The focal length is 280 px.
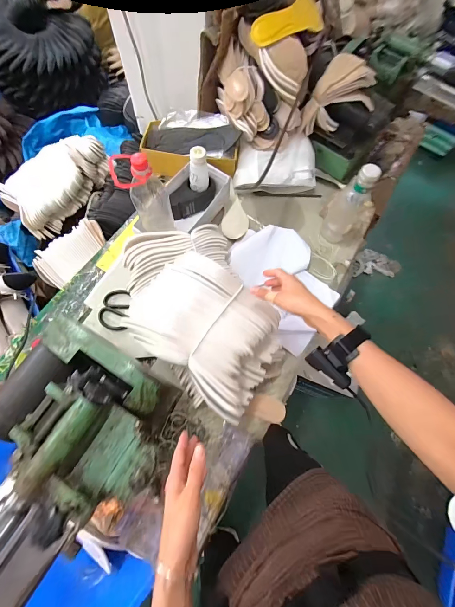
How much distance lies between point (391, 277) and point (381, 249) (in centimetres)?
26.4

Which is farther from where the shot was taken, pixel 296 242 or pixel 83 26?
pixel 83 26

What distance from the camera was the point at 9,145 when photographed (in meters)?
1.41

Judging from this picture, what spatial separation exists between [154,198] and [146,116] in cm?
65.3

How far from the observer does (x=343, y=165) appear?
0.83 m

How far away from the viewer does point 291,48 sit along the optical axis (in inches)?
26.60

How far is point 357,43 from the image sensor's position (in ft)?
2.50

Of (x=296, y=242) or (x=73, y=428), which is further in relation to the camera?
(x=296, y=242)

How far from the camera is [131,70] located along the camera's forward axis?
895mm

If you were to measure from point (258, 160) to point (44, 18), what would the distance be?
171.7 cm

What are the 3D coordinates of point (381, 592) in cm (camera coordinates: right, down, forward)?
(16.7, 31.4, 31.7)

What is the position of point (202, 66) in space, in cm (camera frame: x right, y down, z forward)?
(-6.8, -64.0, 74.3)

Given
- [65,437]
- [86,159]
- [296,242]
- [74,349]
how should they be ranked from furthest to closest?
[86,159], [296,242], [74,349], [65,437]

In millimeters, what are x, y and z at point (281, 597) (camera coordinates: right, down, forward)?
(66, 361, 355)

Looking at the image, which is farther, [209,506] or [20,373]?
[209,506]

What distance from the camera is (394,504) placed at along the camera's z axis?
104.7cm

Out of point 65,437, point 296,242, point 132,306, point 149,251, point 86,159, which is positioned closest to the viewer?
point 65,437

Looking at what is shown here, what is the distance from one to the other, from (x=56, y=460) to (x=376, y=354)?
440 mm

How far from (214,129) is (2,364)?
2.644 ft

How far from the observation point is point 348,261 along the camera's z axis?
0.80 metres

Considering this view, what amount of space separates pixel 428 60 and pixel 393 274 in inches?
40.30

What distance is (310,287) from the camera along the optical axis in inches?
29.78

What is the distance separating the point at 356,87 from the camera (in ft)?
2.32
